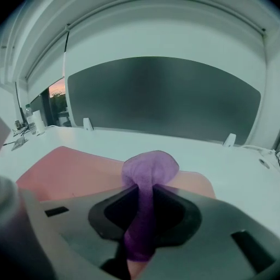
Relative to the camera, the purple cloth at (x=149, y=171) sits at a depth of 10 cm.
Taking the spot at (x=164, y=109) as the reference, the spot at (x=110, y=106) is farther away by 4 cm.
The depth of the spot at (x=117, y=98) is 26 cm.
